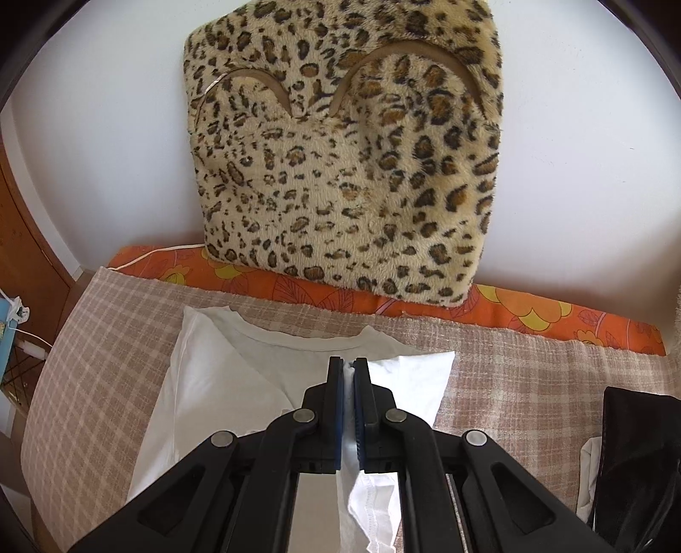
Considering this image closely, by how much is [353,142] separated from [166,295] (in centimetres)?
32.3

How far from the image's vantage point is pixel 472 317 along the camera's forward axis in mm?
269

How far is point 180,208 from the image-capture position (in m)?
0.431

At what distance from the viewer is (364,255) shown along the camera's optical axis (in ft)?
0.905

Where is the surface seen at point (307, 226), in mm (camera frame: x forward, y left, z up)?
(280, 39, 75)

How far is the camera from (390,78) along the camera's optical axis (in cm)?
16.5

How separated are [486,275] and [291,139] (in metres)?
0.331

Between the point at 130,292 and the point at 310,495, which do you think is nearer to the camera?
the point at 310,495

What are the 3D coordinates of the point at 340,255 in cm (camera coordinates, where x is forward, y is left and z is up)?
(28.3, 0.3, 4.2)

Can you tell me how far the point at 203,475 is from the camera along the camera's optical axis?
49 mm

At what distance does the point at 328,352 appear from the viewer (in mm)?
251

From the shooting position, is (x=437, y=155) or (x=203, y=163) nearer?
(x=437, y=155)

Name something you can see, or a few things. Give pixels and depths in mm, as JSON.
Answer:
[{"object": "orange sheet", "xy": [553, 315], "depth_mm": 260}, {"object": "leopard-print cushion", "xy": [349, 162], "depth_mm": 234}, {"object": "shirt", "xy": [221, 383], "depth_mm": 233}]

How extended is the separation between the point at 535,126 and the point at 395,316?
283mm

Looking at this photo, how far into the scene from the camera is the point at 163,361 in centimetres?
25.3

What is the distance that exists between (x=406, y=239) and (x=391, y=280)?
0.158 feet

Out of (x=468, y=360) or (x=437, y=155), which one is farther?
(x=468, y=360)

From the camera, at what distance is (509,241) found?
31.3 cm
